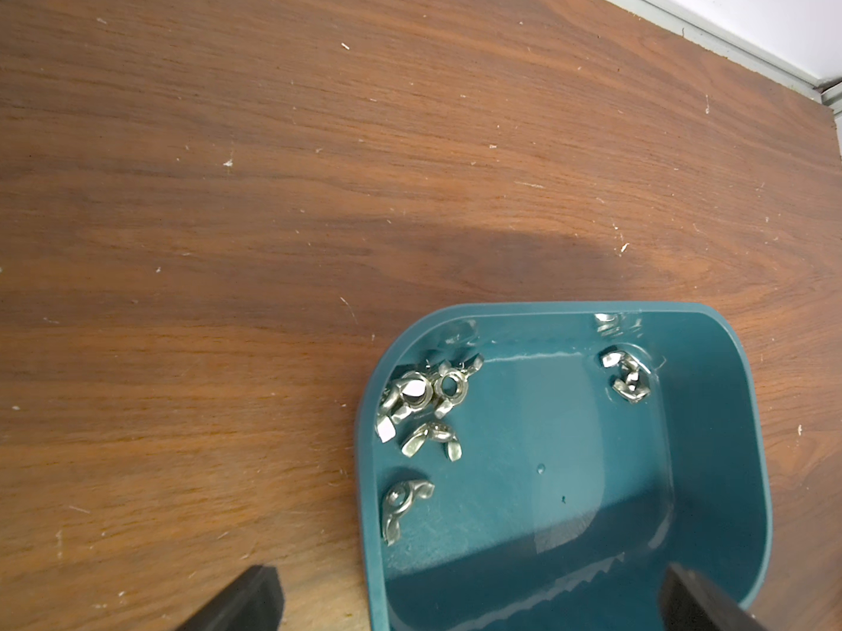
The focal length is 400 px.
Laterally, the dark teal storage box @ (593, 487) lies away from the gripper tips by 8.4 cm to the right.
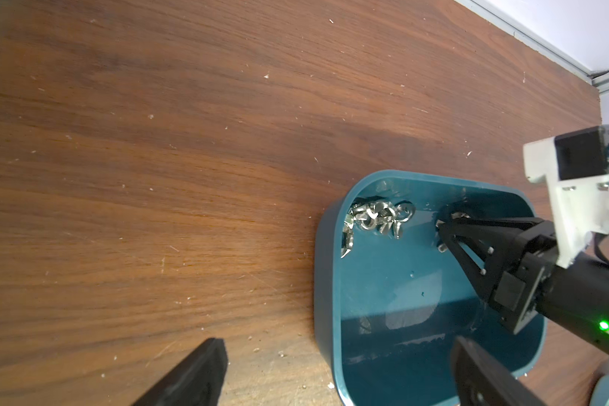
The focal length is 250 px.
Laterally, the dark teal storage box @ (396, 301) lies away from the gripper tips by 6.0 cm to the right.
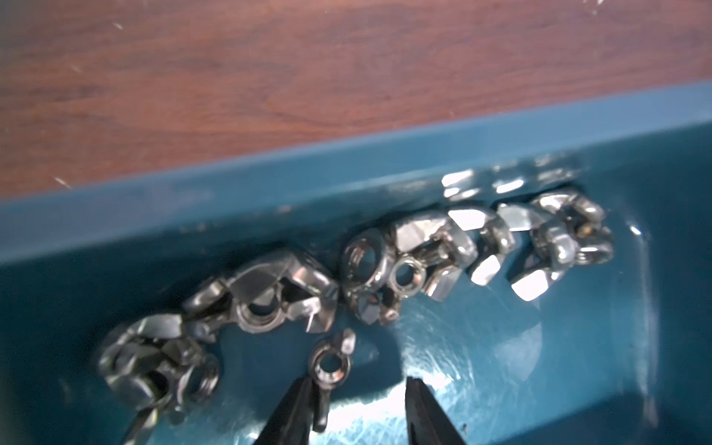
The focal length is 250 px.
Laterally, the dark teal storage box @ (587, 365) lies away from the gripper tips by 10.7 cm to the right.
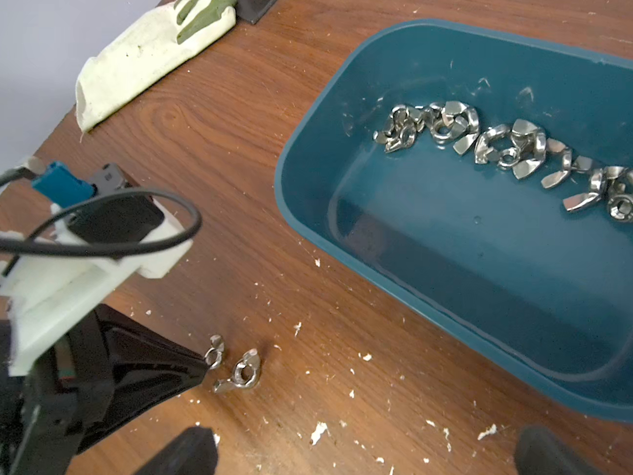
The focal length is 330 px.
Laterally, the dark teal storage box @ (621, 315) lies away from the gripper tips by 15.6 cm to the right.
